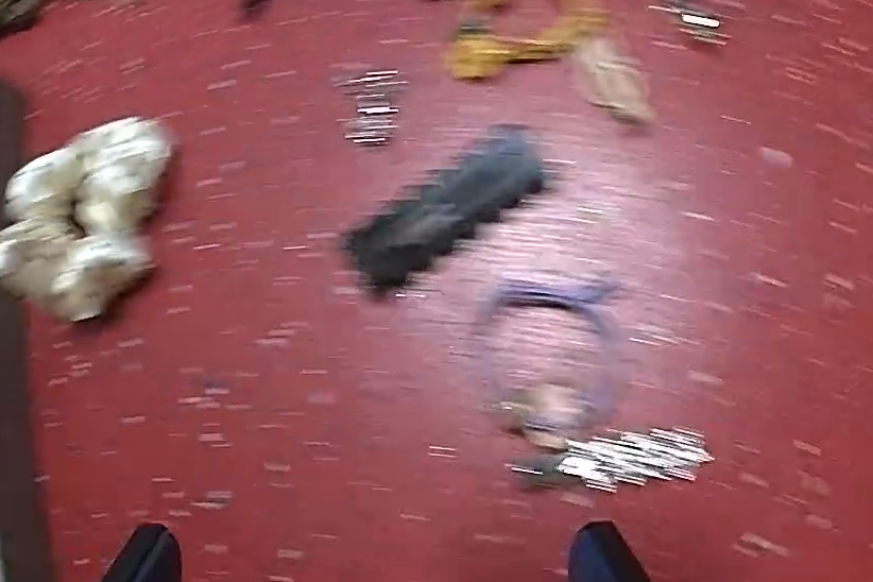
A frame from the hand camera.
how long is the thing, the black clip
In cm, please. Tell me briefly. -> 8.0 cm, roughly.
Estimate the real-world distance between the red table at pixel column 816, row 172 and the black clip at pixel column 455, row 209. In cm, please. Tell me briefly. -> Straight line: 13.7 cm.
How far from the camera would you say the black clip is (cm)? Tell me briefly. -> The camera is 22.3 cm from the black clip.
